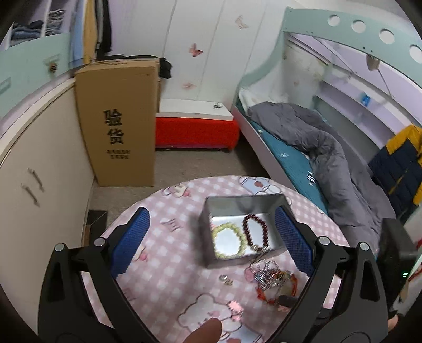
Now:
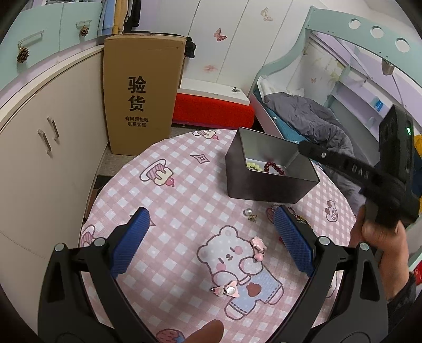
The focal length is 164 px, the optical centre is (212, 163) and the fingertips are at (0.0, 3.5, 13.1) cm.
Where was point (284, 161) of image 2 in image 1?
[265, 208]
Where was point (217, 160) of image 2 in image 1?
[189, 224]
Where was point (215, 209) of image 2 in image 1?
[189, 280]
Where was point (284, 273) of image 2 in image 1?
[264, 325]
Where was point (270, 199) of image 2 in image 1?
[248, 260]
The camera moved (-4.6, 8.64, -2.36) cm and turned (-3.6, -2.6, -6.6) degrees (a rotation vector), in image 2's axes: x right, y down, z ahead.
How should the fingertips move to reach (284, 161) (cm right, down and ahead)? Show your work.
Match in image 1: (265, 208)
Lens distortion: too large to triangulate
Estimated depth ≈ 31.7 cm
Right of the camera ≈ 15.0 cm
Down from the camera ≈ -0.3 cm
From the fingertips = (right, down, depth) − fingertips = (15.0, -0.3, 31.7) − (0.0, 3.5, 13.1) = (15.0, -3.8, 18.6) cm
Between the fingers? no
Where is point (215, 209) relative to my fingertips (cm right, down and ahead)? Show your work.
Match in image 1: (189, 280)
Lens distortion: too large to triangulate
Estimated depth ≈ 22.4 cm
Right of the camera ≈ 0.4 cm
Down from the camera ≈ 6.6 cm
From the fingertips = (right, down, depth) − fingertips = (0.4, 6.6, 22.4) − (0.0, 3.5, 13.1) = (0.4, 3.1, 9.3) cm
Between the fingers? no
